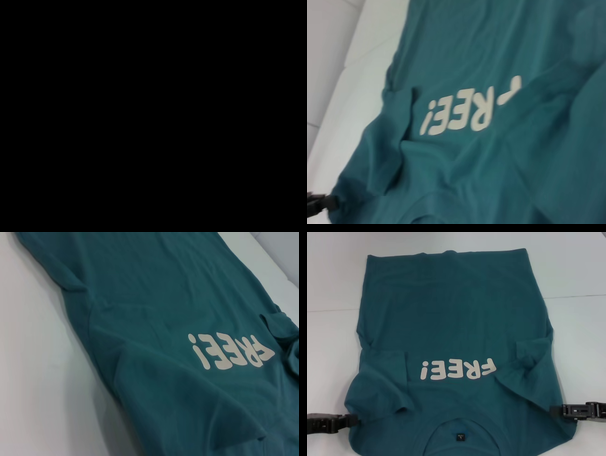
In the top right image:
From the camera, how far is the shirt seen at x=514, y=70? 0.350 metres
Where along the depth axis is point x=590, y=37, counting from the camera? 0.281 metres
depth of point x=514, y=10 0.389 metres
